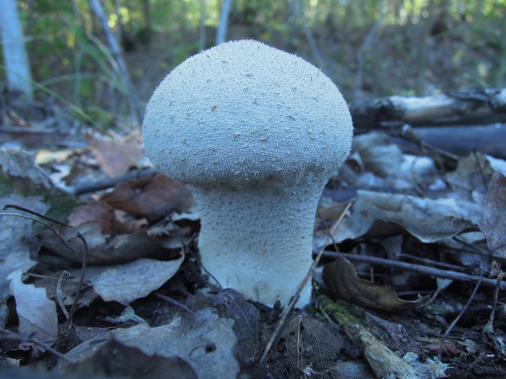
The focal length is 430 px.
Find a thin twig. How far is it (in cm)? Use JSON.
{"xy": [300, 287], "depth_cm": 15.2}
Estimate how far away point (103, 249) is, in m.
0.154
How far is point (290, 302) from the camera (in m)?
0.151
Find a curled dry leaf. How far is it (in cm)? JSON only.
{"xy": [407, 217], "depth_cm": 17.7}
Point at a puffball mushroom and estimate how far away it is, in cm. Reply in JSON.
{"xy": [250, 160], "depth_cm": 12.1}
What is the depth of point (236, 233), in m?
0.148
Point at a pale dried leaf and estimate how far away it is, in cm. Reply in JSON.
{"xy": [134, 279], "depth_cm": 15.2}
